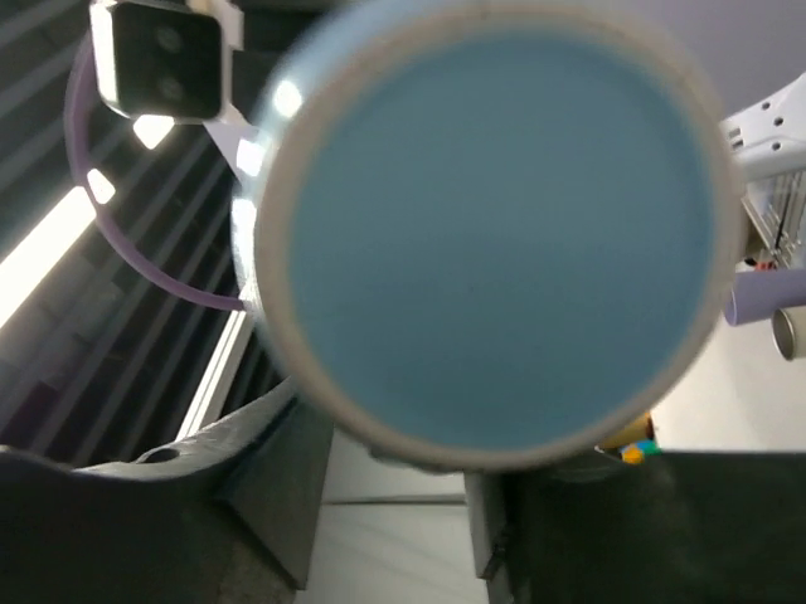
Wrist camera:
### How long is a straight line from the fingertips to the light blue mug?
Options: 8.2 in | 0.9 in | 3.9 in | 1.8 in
3.9 in

